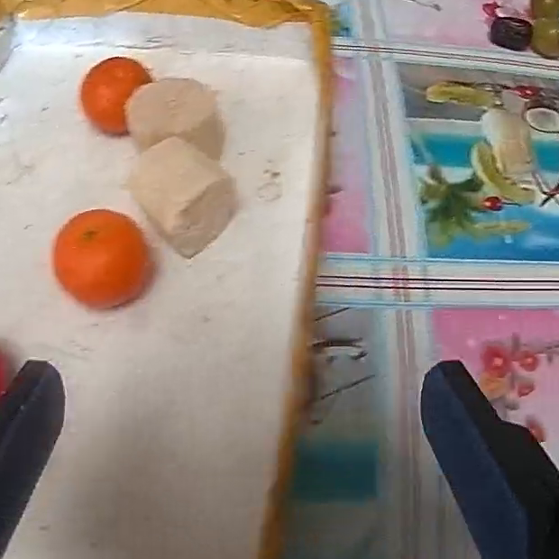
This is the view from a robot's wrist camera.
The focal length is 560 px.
If this image were displayed mirrored, would the orange at pixel column 101, row 251 show up on the left or right half?
Right.

With pixel columns counted from the left edge, is the pale chunk at pixel column 181, row 189's column minus the centre column negative or positive?
Negative.

